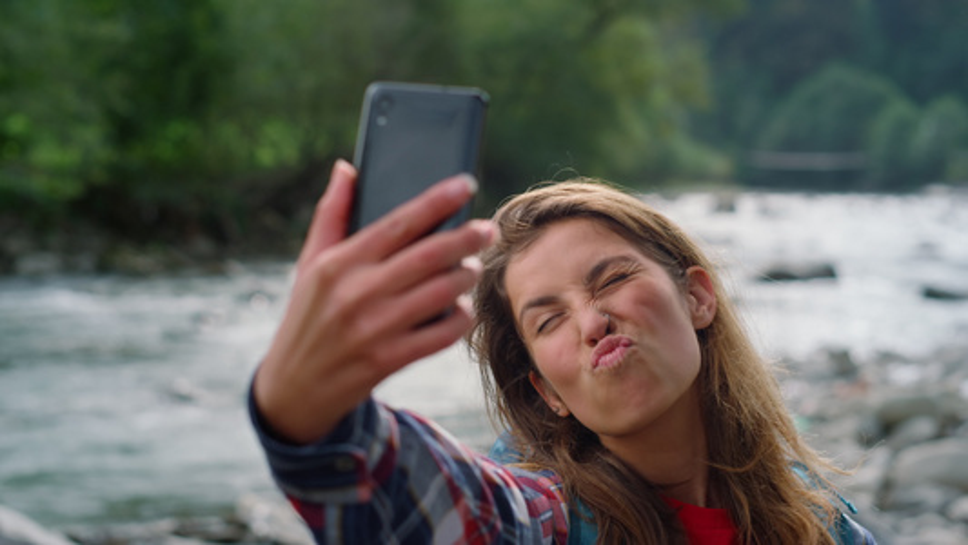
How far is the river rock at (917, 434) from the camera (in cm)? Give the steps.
Endpoints: (888, 440), (940, 424)
Real size ≈ 36.3 cm
Size in pixels = √((940 − 888)² + (440 − 424)²) = 54 px
Focal length ≈ 1010 px
Depth = focal length × real size / size in pixels = 1010 × 36.3 / 54 = 678.9 cm
